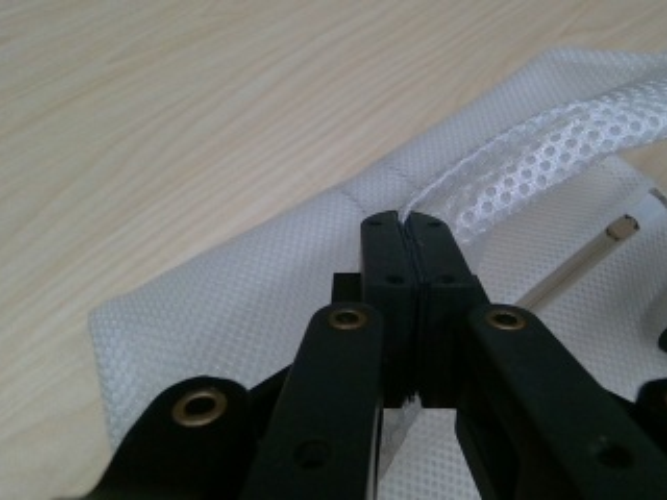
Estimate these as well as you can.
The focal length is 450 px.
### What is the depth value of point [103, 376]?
21.6 cm

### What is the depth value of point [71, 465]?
20.4 cm

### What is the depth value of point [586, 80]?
30.2 cm

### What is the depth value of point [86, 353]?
22.4 cm

